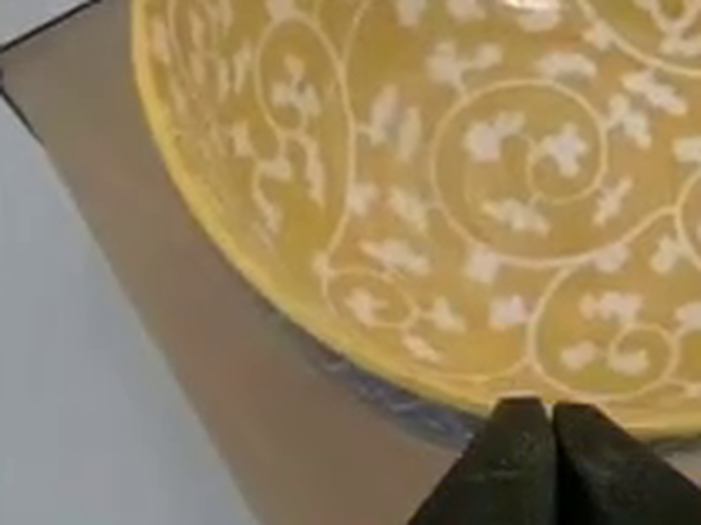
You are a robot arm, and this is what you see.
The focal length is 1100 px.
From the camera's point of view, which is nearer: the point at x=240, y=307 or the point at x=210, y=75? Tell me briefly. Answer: The point at x=210, y=75, it seems.
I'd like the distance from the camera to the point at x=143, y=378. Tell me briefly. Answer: Close to 0.40 metres.
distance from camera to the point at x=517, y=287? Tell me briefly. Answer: 0.18 metres, roughly.
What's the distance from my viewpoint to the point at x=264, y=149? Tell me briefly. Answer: Approximately 0.18 metres.
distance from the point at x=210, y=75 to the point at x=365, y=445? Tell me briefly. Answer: Around 0.10 metres, point to point.
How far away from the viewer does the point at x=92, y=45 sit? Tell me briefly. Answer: The depth is 0.27 metres.
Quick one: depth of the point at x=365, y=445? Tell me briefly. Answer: 0.24 metres from the camera.
